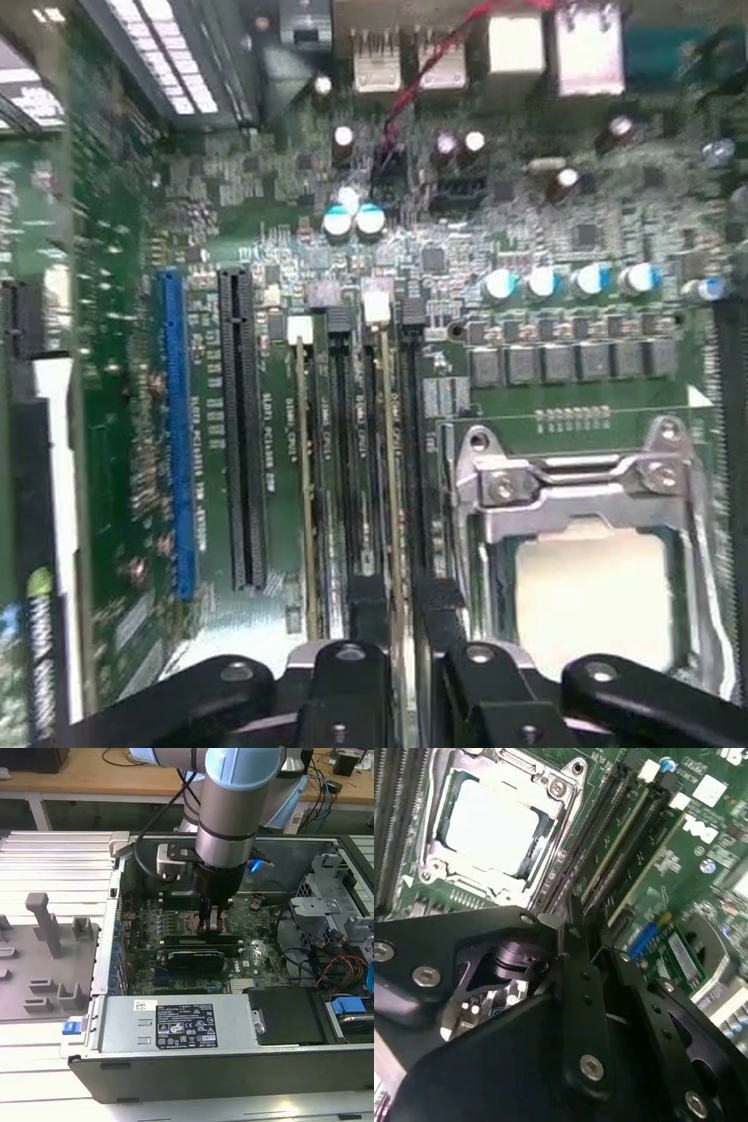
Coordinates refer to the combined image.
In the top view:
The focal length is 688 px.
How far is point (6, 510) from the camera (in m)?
0.195
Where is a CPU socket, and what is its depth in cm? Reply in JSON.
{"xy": [584, 562], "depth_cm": 19.2}
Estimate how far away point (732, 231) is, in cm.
20.1
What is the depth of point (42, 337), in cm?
19.8
